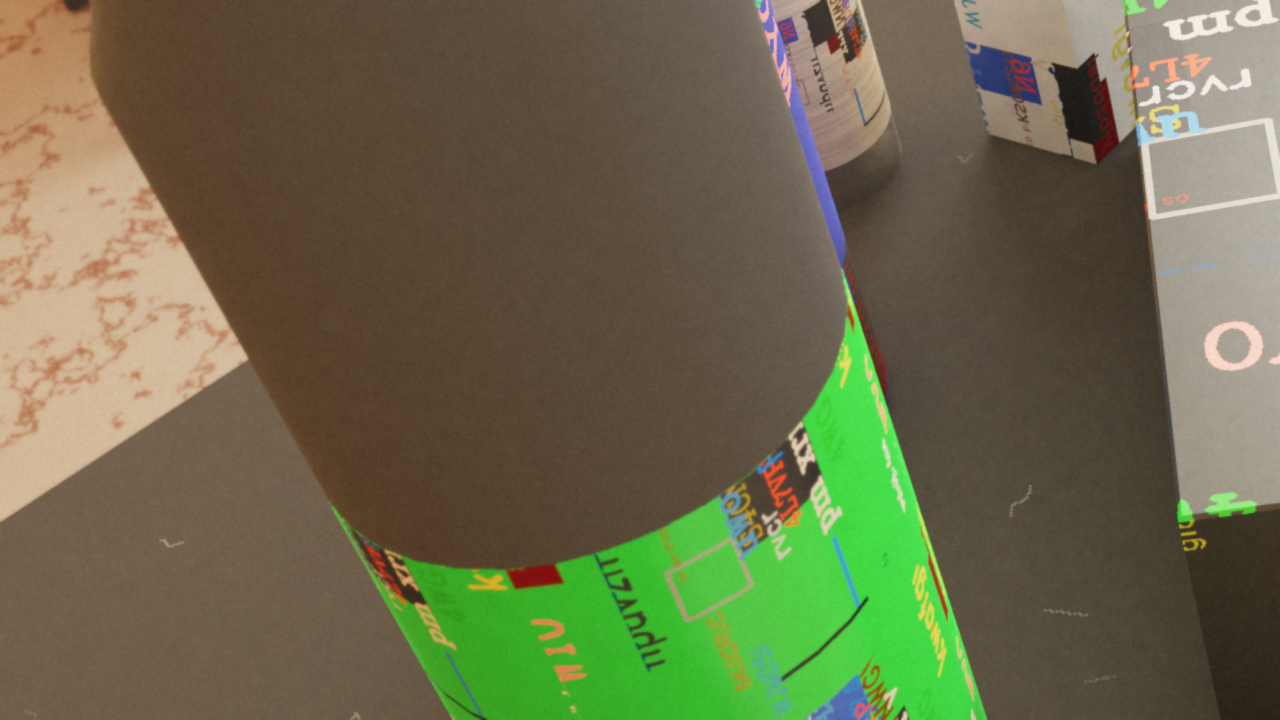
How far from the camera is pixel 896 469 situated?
34.5 centimetres

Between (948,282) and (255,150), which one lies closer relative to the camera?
(255,150)

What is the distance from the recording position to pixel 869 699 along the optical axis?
1.124 ft

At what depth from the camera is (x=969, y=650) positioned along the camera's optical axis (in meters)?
0.47

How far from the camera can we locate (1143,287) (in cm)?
54.3

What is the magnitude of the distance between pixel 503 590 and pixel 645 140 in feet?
0.25

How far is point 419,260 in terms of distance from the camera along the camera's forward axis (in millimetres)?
269

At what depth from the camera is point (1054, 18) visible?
557 mm

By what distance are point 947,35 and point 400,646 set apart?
0.852ft

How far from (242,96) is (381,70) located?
18 mm

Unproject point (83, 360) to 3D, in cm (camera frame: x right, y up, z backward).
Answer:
(-50.1, 0.0, -193.3)

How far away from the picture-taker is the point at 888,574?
340 millimetres

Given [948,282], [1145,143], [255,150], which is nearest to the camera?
[255,150]

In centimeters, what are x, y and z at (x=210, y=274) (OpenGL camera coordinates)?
(-5.8, 1.2, -29.1)

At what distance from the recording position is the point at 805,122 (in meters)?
0.48

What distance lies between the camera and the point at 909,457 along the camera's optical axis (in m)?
0.52

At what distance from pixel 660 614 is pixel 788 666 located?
2.7 cm

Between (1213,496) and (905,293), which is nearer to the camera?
(1213,496)

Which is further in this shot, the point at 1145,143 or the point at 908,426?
the point at 908,426

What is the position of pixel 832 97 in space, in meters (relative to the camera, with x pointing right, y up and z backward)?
(0.052, 0.071, -0.582)

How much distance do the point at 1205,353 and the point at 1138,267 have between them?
142 millimetres

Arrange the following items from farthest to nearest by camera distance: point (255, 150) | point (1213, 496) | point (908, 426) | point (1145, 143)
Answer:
point (908, 426) > point (1145, 143) > point (1213, 496) > point (255, 150)

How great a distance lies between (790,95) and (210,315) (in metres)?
1.51
